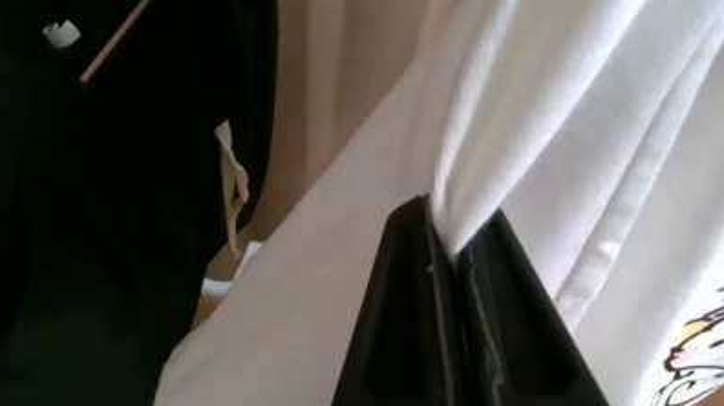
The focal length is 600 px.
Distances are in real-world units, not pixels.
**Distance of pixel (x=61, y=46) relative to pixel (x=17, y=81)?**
6 cm

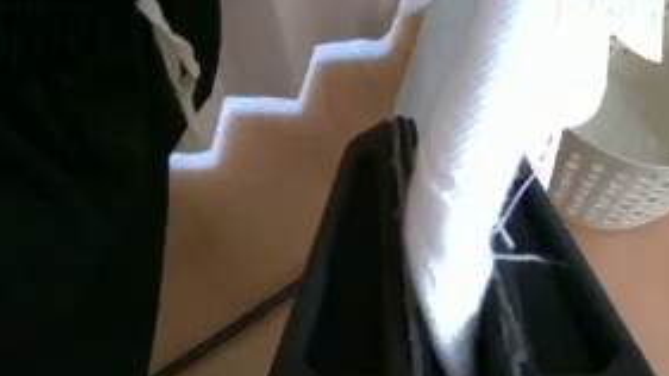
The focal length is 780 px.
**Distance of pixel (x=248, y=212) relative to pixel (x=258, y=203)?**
2 cm

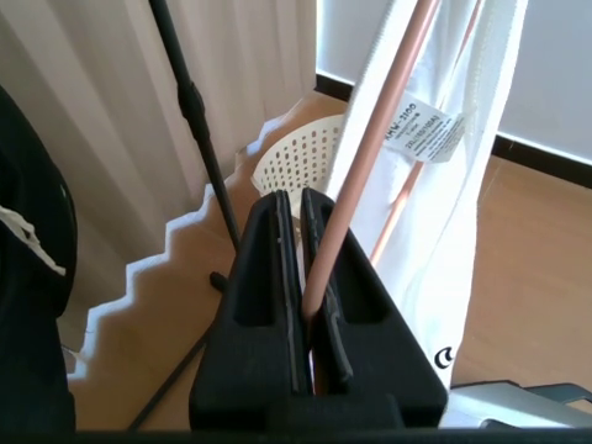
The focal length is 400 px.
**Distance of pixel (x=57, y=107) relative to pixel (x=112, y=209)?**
32 cm

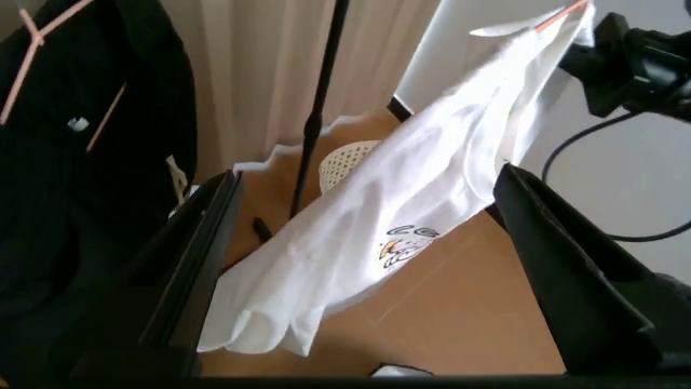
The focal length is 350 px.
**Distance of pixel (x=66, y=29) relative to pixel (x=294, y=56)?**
74 cm

